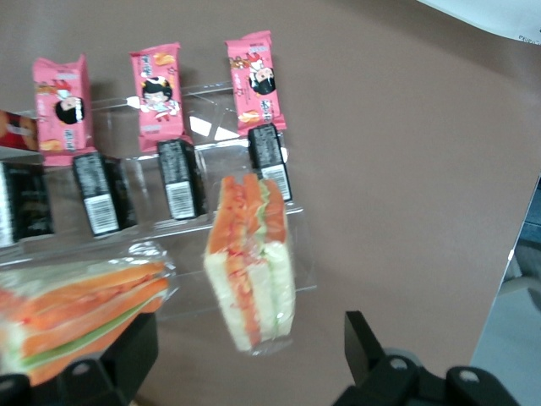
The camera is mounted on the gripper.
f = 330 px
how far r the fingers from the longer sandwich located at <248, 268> roughly 0.039 meters
